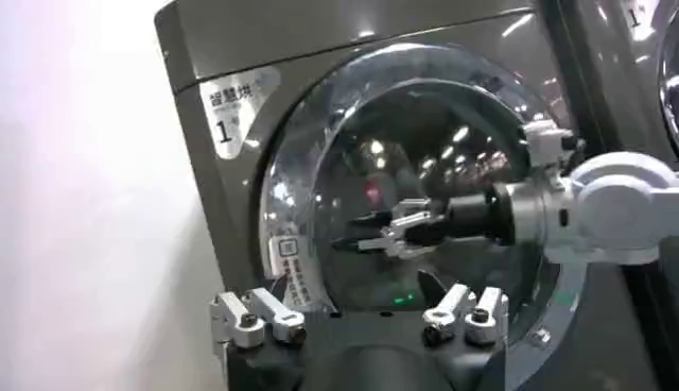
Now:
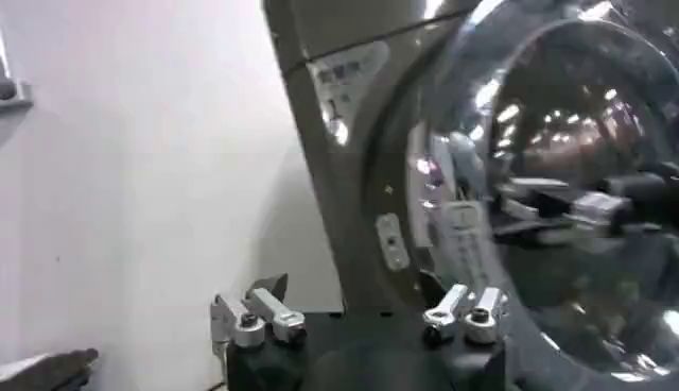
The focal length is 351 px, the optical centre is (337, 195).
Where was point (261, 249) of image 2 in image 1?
[178, 271]
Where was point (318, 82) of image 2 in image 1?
[208, 103]
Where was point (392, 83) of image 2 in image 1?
[283, 107]
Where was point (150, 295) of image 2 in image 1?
[44, 328]
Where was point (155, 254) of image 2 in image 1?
[53, 280]
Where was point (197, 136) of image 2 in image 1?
[110, 151]
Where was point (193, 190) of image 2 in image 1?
[102, 209]
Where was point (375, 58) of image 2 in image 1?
[266, 83]
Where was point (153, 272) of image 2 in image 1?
[49, 301]
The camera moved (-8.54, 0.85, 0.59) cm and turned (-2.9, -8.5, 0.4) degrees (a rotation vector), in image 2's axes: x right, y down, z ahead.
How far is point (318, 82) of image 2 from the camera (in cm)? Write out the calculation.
In image 1: (208, 103)
Lens distortion: small
With the camera's turn undone = (208, 103) rotated by (2.9, 8.5, -0.4) degrees = (262, 89)
Shift in x = 262 − 318 = -56 px
Pixels from centre = 262 − 337 = -75 px
Depth = (focal length × move right − pixels from centre × move ahead) / shift = (351 × (-8.54) − (-75) × 0.59) / (-56) = (-2997.54 − (-44.25)) / (-56) = -2953.29 / (-56) = 52.7 cm
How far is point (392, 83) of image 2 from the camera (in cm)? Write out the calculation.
In image 1: (283, 107)
Lens distortion: small
With the camera's turn undone = (283, 107) rotated by (2.9, 8.5, -0.4) degrees = (334, 89)
Shift in x = 334 − 392 = -58 px
Pixels from centre = 334 − 337 = -3 px
Depth = (focal length × move right − pixels from centre × move ahead) / shift = (351 × (-8.54) − (-3) × 0.59) / (-58) = (-2997.54 − (-1.77)) / (-58) = -2995.77 / (-58) = 51.7 cm
